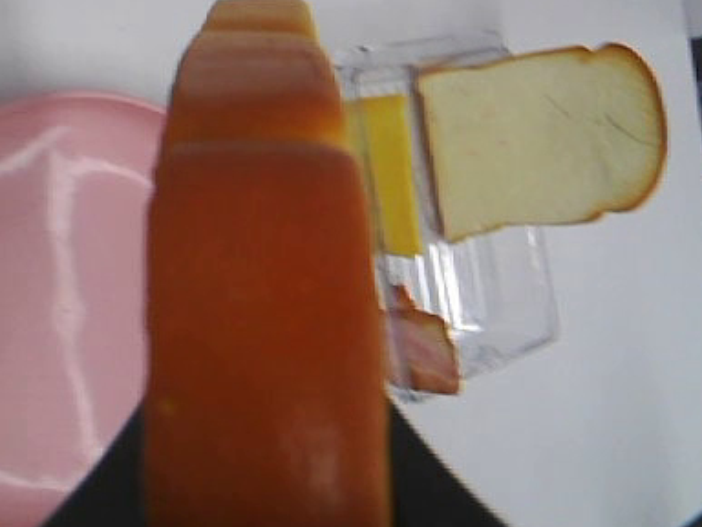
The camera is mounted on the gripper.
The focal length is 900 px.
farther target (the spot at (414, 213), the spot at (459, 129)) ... The spot at (459, 129).
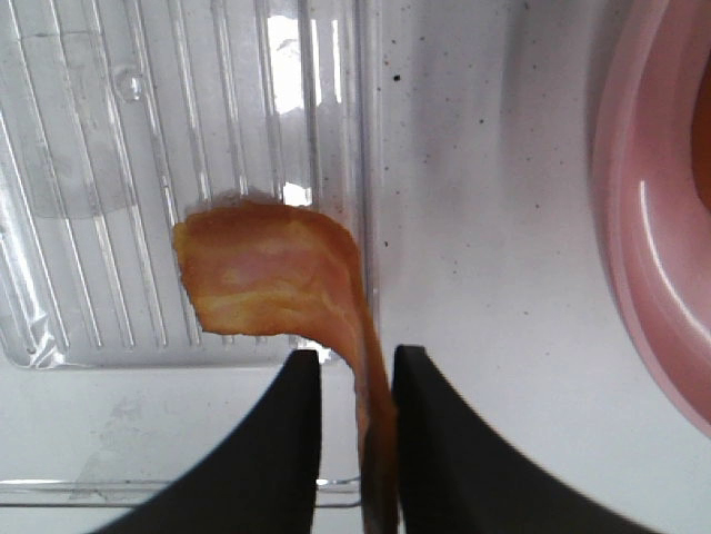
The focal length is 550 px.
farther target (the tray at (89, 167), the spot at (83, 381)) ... The spot at (83, 381).
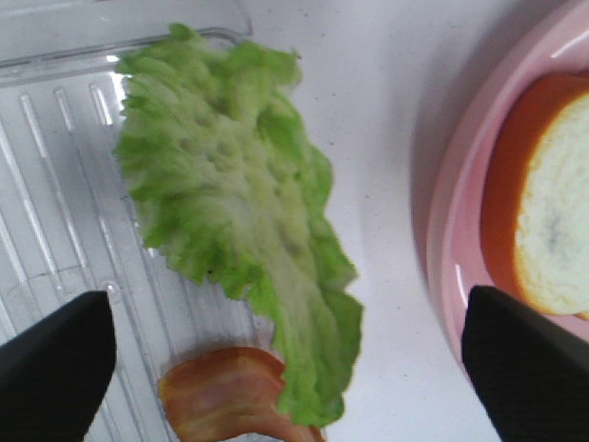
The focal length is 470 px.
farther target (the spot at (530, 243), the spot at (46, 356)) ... The spot at (530, 243).
